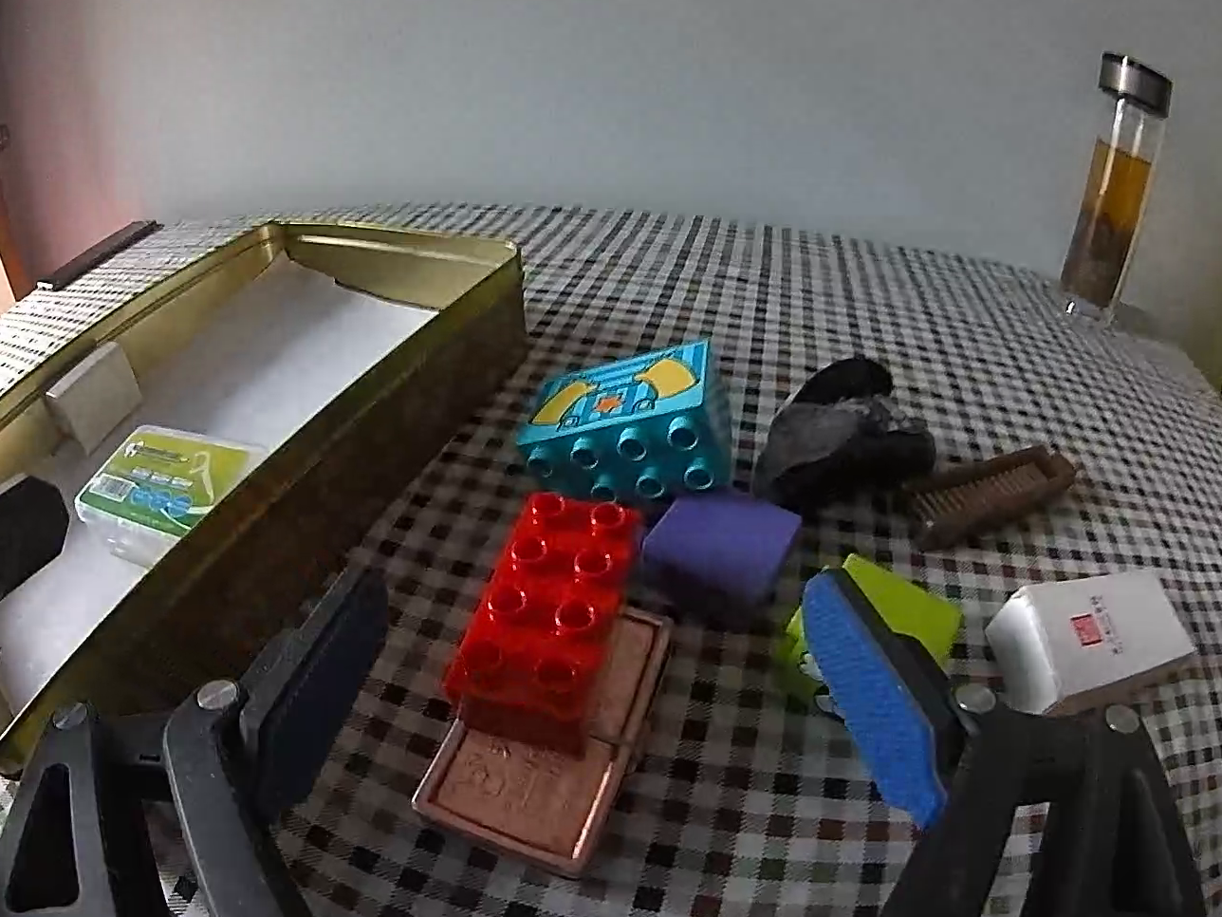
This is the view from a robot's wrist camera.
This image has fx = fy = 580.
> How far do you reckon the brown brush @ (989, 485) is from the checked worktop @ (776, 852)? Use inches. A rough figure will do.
About 6 inches.
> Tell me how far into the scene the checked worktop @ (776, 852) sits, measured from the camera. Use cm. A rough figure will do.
About 11 centimetres.
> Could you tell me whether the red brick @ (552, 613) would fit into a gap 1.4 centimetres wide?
No.
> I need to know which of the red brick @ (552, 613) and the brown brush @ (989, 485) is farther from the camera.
The brown brush.
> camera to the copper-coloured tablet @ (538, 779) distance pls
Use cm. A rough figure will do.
About 11 centimetres.
